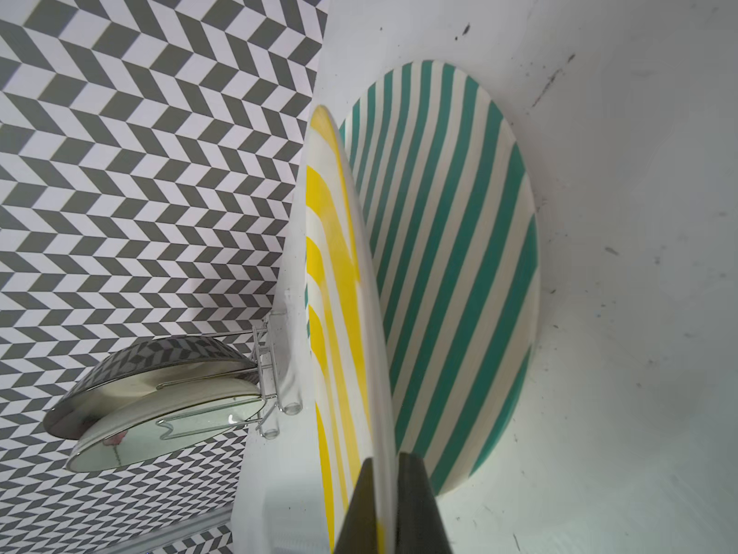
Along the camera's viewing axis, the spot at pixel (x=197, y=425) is 36.5 cm out.
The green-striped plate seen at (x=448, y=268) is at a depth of 16.4 cm.
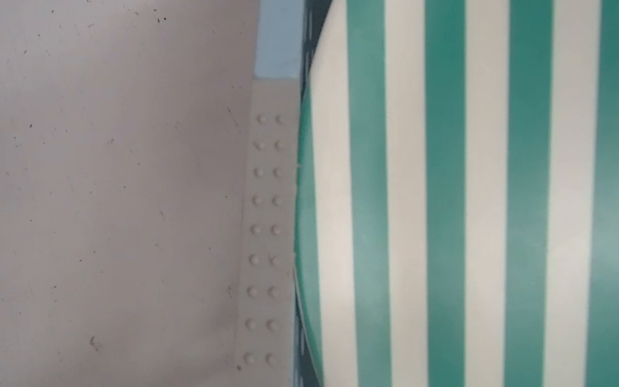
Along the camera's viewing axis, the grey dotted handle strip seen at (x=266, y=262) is 11.1 cm out.
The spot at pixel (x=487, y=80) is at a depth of 12.9 cm.
